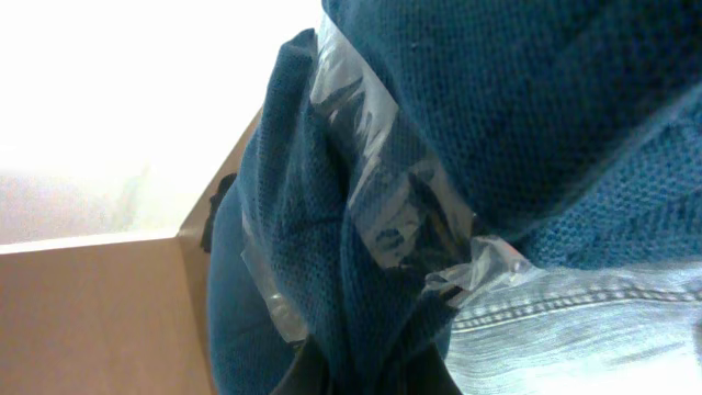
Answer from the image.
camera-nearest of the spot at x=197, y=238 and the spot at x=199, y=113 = The spot at x=199, y=113
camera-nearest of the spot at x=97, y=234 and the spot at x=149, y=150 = The spot at x=149, y=150
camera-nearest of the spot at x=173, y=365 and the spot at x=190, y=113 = The spot at x=190, y=113
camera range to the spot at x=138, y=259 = 0.794 m
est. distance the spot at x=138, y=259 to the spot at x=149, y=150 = 0.350 m
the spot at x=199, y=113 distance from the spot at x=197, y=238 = 0.328 m
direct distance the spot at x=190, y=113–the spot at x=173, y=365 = 0.549 m
